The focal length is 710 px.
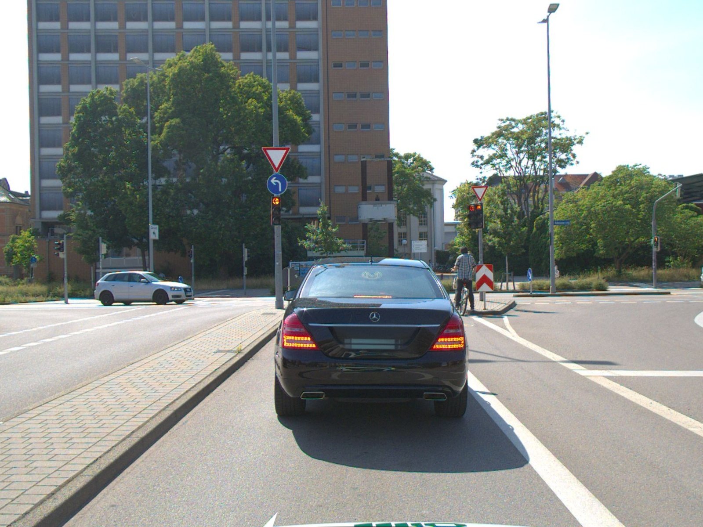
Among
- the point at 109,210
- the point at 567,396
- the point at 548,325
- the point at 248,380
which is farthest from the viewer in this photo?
the point at 109,210

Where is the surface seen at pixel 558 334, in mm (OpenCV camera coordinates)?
(4321, 1422, 14684)

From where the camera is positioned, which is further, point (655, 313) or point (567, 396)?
point (655, 313)

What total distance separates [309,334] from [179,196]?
5337cm

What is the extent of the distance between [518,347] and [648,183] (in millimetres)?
41185

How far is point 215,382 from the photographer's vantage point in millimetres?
8264

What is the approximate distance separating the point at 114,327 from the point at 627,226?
3930 cm

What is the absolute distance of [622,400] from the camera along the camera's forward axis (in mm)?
7772

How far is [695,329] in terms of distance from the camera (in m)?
15.7

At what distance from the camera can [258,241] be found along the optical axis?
6052 cm

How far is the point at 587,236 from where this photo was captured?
56559 mm

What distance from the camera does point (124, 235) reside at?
61823mm

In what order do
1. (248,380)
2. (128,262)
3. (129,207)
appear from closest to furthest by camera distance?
(248,380) → (129,207) → (128,262)

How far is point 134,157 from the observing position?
5746 centimetres

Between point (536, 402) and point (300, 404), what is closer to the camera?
point (300, 404)

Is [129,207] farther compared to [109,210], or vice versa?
[109,210]

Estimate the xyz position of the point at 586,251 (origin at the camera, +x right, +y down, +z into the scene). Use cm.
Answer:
(2045, -101, 6111)

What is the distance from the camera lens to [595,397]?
802 centimetres

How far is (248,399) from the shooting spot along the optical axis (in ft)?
25.7

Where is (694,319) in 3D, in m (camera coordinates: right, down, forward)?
(8.77, 1.36, 17.88)

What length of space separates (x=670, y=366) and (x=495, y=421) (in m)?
4.95

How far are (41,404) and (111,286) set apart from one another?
79.2ft

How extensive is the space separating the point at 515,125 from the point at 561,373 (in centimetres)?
6832
